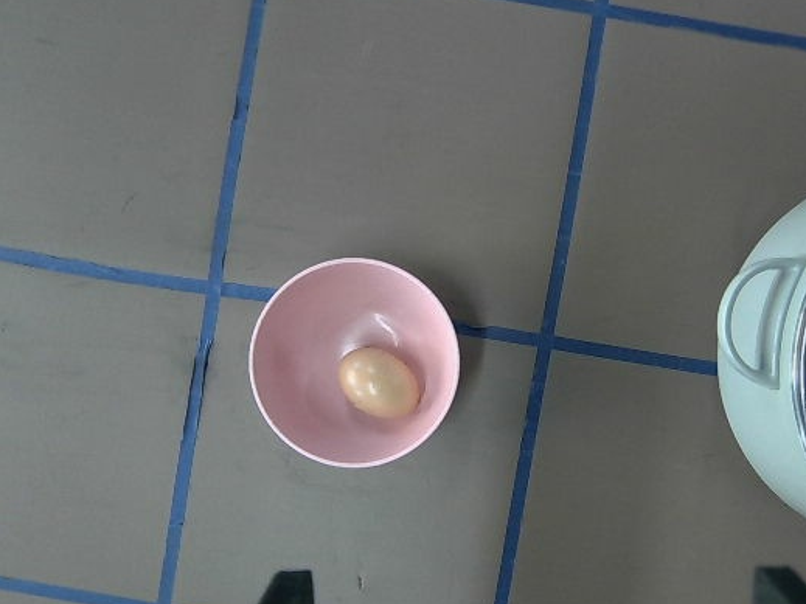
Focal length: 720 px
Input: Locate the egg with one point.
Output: (x=382, y=382)
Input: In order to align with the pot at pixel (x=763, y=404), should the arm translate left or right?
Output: right
